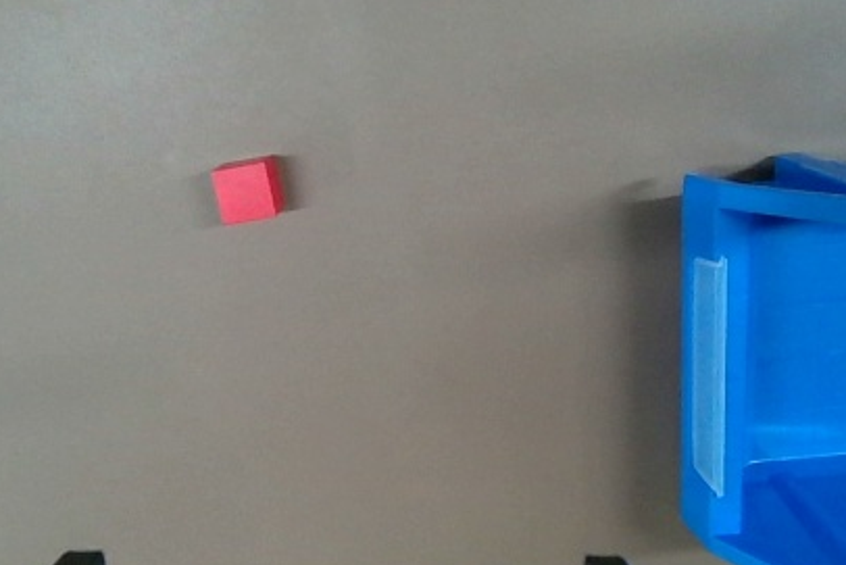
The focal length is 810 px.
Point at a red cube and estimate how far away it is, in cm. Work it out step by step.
Pixel: (246, 184)
Edges: (217, 196), (281, 184)
Apparent size = √((281 - 217)² + (196 - 184)²) = 65 px
Real size ≈ 4.1 cm
Depth = focal length × real size / apparent size = 810 × 4.1 / 65 = 51.1 cm
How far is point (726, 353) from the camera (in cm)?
48.8
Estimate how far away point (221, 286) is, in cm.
56.3
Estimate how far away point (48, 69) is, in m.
0.523
